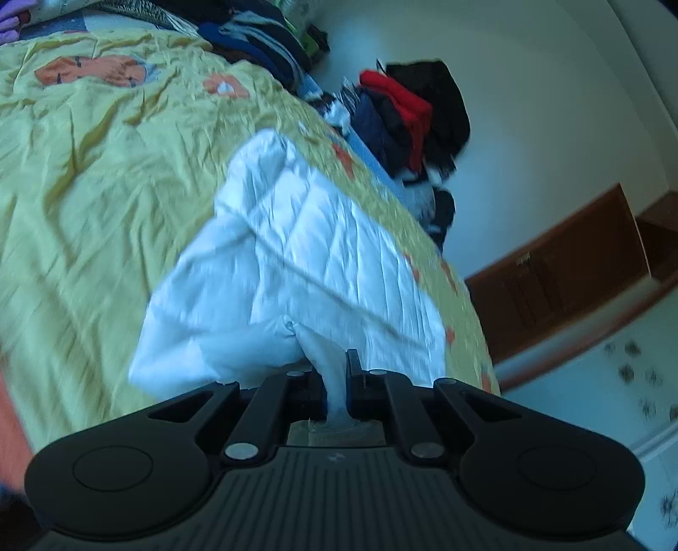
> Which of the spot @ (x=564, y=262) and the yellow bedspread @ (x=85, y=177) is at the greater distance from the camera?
spot @ (x=564, y=262)
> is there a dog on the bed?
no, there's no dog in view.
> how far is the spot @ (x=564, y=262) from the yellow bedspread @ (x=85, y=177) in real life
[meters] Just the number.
2.79
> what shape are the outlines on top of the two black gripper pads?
round, like ovals
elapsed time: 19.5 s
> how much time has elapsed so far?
19.5 s
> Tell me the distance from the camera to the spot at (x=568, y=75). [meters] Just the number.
1.60
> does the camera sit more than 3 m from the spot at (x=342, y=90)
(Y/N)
N
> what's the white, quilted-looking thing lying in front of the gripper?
it's a piece of padded white fabric, maybe a folded garment.
